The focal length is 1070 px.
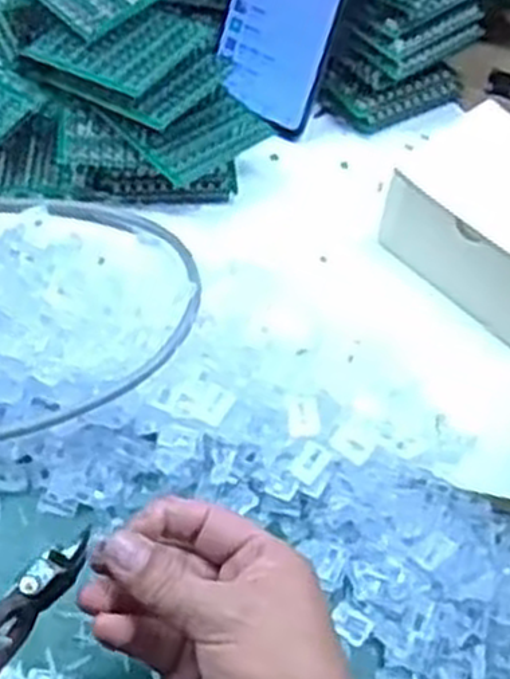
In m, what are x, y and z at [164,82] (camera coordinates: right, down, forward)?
(-0.055, -0.152, 0.644)

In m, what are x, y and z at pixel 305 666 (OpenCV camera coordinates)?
(0.020, 0.130, 0.419)

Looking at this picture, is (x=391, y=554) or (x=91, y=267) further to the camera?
(x=91, y=267)

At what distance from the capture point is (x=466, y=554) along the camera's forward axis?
538 mm

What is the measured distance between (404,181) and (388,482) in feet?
0.582

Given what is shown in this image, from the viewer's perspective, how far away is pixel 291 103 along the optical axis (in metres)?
0.709

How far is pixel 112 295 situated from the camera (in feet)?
1.932

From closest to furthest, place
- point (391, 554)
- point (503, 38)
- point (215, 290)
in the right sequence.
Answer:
point (391, 554)
point (215, 290)
point (503, 38)

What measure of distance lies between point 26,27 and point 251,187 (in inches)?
6.84

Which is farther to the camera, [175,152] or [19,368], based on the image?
[175,152]

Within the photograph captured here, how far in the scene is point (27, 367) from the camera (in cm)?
56.6

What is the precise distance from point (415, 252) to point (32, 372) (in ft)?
0.759

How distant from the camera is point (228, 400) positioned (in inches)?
22.32

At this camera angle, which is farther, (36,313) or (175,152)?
(175,152)

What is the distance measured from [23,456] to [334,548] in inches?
6.78

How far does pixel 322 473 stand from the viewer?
55.8 cm

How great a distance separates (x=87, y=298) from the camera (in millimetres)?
585

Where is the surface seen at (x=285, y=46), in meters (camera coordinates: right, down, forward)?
(0.018, -0.187, 0.699)

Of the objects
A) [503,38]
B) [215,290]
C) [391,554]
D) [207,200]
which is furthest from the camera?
[503,38]

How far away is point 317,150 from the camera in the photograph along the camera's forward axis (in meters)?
0.720

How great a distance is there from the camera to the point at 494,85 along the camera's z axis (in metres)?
0.768

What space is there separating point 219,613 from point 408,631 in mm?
133

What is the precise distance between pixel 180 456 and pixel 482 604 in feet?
0.557
